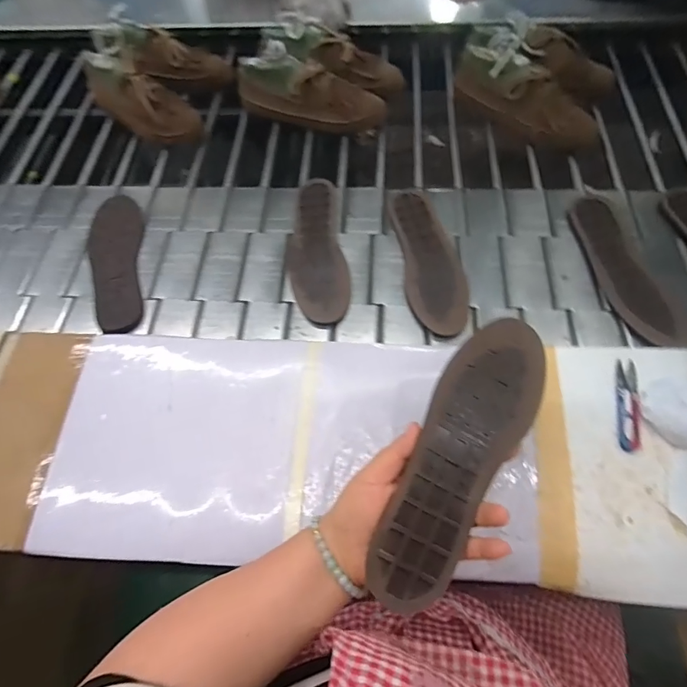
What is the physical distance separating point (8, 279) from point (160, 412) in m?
0.374

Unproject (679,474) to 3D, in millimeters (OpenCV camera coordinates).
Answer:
(335, 131, 419)

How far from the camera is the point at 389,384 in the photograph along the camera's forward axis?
0.481 meters

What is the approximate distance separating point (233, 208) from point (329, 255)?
0.624 ft

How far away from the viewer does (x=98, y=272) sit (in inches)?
24.38

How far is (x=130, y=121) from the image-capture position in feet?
2.446

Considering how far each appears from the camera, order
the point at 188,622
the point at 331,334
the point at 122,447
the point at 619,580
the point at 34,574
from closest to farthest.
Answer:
the point at 188,622 → the point at 619,580 → the point at 122,447 → the point at 331,334 → the point at 34,574

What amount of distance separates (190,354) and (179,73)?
0.568m

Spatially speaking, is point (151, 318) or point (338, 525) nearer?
point (338, 525)

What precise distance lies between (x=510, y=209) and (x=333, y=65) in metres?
0.400

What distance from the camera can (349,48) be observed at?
0.720m

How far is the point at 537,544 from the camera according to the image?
1.339ft

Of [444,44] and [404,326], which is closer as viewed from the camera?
[404,326]

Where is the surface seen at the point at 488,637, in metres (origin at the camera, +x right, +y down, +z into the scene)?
(0.141, 0.285, 0.407)

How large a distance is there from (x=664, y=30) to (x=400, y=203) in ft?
2.165

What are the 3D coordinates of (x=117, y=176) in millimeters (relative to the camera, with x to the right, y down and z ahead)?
(-386, -286, 724)

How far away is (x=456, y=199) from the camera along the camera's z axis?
2.216 ft

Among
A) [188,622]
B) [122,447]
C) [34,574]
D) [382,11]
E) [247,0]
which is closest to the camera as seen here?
[188,622]

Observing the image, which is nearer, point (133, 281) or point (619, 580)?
point (619, 580)

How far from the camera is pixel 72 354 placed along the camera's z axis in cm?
52.3

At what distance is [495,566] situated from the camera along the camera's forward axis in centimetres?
40.2

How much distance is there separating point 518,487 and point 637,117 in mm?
689

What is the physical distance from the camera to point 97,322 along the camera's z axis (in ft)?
1.933
